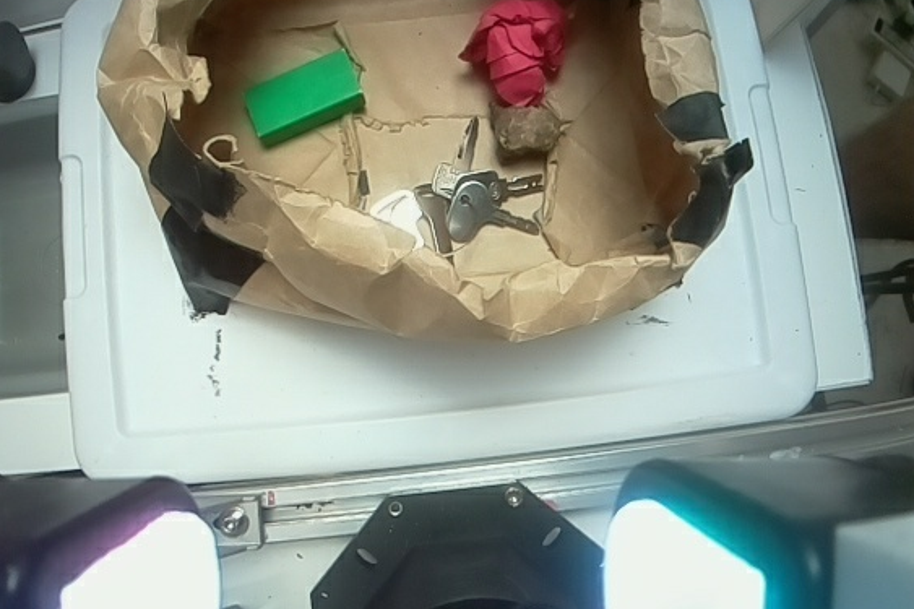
Query: Report the longest visible dimension of the green block. Measure in meters. Leave out the unit.
Result: 0.061
Query: Tell me if the green block would slide into a 0.05 metres opening without touching the sides. (Y/N)
Result: Y
Query: So how far away from us is the green block in this picture (meters)? Leave out the unit.
Result: 0.288
